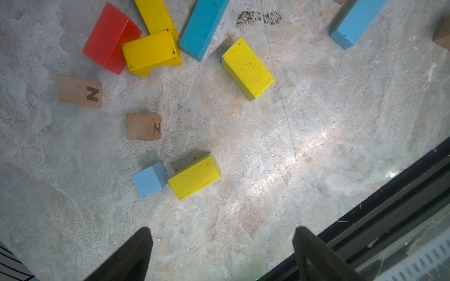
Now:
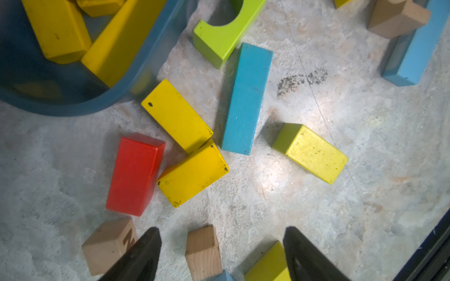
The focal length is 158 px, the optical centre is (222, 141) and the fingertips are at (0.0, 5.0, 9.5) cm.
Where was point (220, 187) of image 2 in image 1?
[174, 85]
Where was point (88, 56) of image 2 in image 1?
out of view
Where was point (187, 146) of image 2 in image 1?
[153, 33]
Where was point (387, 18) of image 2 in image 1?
out of view
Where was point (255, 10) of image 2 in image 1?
out of view
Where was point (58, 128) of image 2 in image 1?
out of view
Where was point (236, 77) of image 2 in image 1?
out of view
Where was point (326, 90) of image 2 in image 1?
[278, 32]
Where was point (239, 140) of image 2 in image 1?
[193, 43]
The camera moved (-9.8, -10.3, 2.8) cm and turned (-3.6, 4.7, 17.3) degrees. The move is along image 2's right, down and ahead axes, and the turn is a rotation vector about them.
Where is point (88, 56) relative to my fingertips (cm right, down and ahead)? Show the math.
Same point in image 1: out of view, so can't triangulate
Estimated depth ≈ 12.1 cm
Right of the camera ≈ -10.3 cm
Down from the camera ≈ -6.1 cm
From the fingertips = (right, down, depth) - fingertips = (-10.3, -6.1, 12.1) - (0.0, 5.0, 9.5) = (-10.3, -11.1, 2.6) cm
Is that point where the fingertips would close? no
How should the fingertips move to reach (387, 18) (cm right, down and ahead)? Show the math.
Same point in image 1: out of view, so can't triangulate
Estimated depth ≈ 14.1 cm
Right of the camera ≈ 14.8 cm
Down from the camera ≈ -10.4 cm
From the fingertips = (right, down, depth) - fingertips = (14.8, -10.4, 14.1) - (0.0, 5.0, 9.5) = (14.8, -15.4, 4.6) cm
Is that point where the fingertips would close? no
